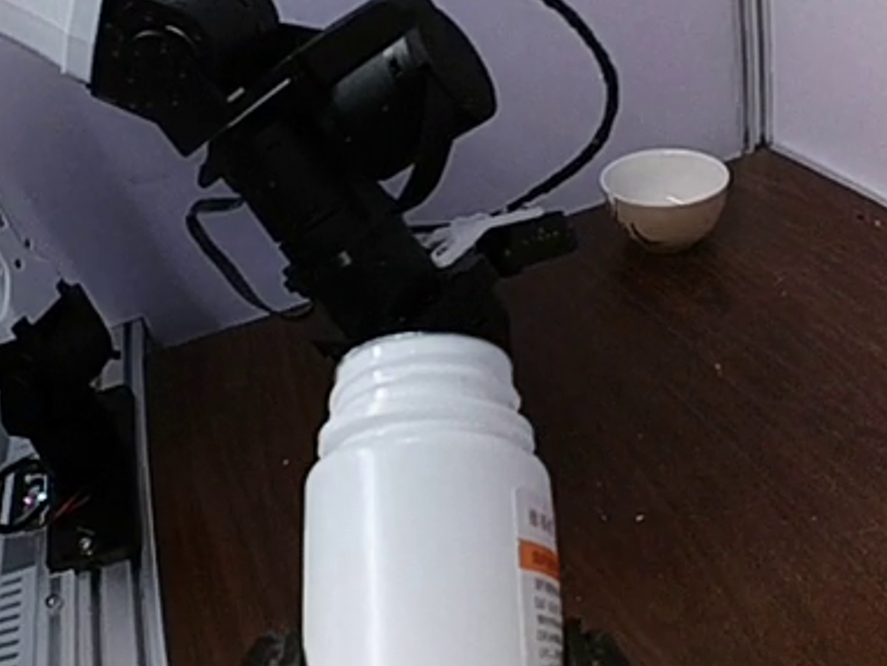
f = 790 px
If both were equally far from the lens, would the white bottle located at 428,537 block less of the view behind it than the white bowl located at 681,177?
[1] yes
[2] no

[1]

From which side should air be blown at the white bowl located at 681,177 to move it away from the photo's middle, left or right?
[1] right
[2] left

[2]

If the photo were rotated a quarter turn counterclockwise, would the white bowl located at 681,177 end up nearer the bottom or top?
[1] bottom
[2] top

[2]

